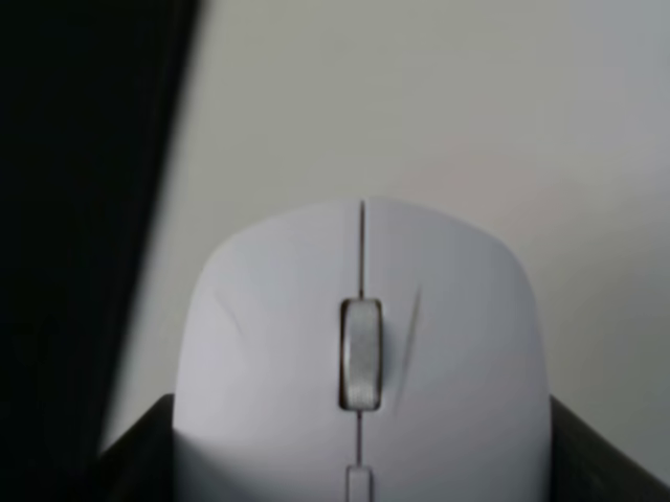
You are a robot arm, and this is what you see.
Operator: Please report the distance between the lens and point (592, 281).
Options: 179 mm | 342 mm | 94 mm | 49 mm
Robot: 179 mm
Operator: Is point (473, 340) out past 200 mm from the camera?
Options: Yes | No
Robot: No
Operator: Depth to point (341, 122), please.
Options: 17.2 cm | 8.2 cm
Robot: 17.2 cm
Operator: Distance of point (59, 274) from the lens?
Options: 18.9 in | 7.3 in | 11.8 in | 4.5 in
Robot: 7.3 in
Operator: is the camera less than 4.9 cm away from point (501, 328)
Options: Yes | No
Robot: No
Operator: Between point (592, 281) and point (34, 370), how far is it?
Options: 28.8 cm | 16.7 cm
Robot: 16.7 cm
